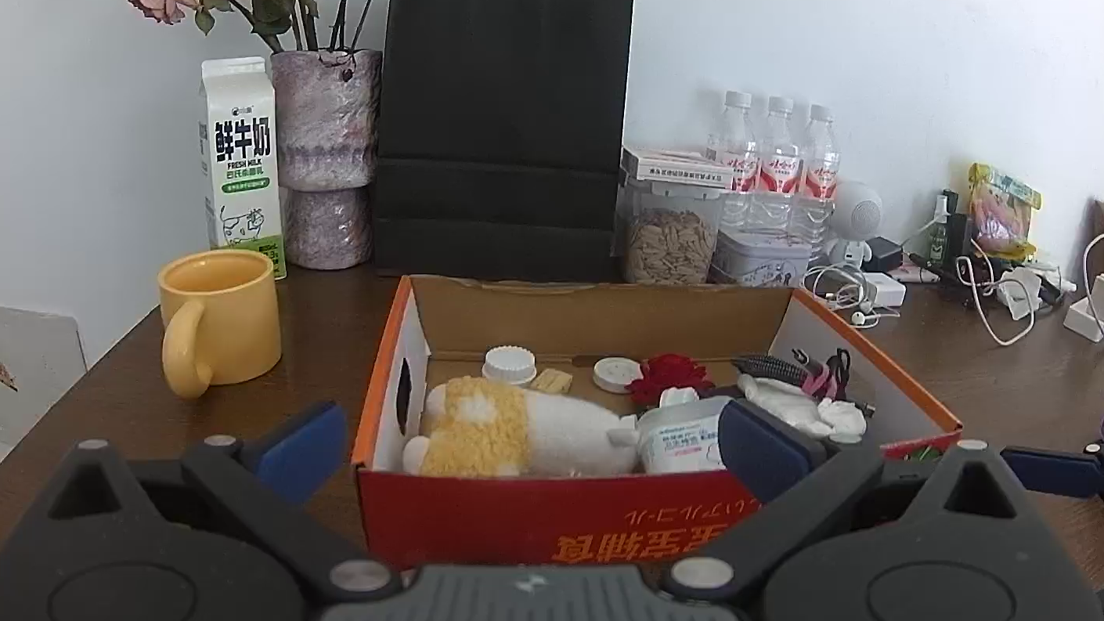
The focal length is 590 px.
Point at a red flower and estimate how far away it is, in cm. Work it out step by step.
Pixel: (665, 376)
Edge pixels: (628, 390), (704, 365)
Size in the image = √((704 - 628)² + (390 - 365)²) = 80 px
Physical size ≈ 5.7 cm
Depth = focal length × physical size / size in the image = 590 × 5.7 / 80 = 42.0 cm
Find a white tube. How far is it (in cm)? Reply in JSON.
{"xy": [683, 438], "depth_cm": 30.0}
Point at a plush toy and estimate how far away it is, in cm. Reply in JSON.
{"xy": [510, 426], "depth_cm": 29.7}
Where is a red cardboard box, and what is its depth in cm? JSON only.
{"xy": [536, 510], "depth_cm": 23.5}
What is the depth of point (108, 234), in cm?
70.0
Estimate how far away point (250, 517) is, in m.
0.07
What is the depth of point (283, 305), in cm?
52.9
